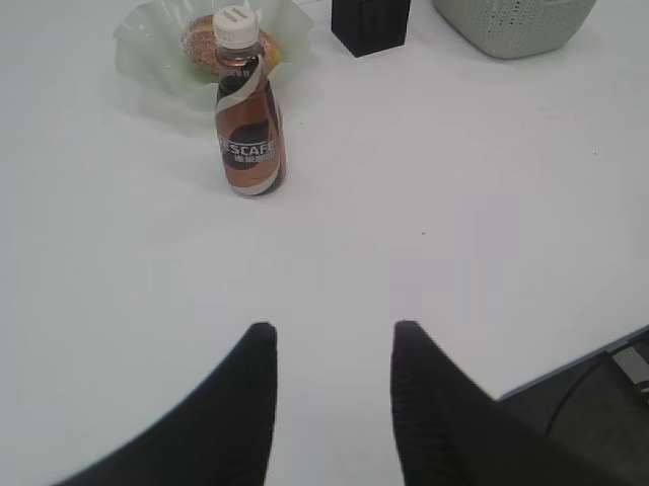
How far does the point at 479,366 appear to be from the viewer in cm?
37.0

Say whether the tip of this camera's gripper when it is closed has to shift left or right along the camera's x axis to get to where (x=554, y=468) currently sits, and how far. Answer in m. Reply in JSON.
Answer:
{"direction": "right", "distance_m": 0.027}

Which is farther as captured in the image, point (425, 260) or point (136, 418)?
point (425, 260)

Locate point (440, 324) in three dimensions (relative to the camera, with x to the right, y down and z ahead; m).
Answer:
(0.090, 0.077, 0.391)

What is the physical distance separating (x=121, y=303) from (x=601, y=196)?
44.1 cm

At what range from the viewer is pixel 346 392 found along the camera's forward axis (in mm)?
356

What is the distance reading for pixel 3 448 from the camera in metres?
0.331

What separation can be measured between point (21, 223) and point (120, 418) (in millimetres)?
215

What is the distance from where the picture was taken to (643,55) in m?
0.630

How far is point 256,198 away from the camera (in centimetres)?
47.1

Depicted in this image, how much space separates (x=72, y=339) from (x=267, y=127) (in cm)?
22.3

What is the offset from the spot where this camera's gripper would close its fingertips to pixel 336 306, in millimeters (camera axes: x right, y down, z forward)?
(7, 32, 279)

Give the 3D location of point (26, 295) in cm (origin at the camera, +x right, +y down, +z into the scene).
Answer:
(-23.9, 5.5, 40.4)

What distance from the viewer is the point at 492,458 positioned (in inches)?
2.64

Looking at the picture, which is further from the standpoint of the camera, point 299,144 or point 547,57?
point 547,57

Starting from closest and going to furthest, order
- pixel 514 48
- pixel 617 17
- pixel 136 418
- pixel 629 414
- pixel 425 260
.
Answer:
pixel 136 418, pixel 425 260, pixel 514 48, pixel 617 17, pixel 629 414

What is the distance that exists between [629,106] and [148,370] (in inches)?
22.14

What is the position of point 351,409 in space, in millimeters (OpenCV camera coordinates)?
(18, 128, 349)

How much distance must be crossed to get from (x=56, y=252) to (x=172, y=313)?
0.408 ft

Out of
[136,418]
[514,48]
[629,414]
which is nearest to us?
[136,418]

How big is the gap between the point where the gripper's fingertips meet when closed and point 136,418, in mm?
277

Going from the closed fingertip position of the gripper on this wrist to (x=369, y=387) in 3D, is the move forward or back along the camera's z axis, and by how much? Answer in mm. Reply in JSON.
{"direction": "forward", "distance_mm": 238}

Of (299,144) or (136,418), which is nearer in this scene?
(136,418)

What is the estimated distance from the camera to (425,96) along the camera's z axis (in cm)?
57.3

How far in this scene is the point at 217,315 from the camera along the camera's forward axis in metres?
0.393

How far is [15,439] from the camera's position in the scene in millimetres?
334

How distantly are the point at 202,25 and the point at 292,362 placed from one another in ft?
1.269
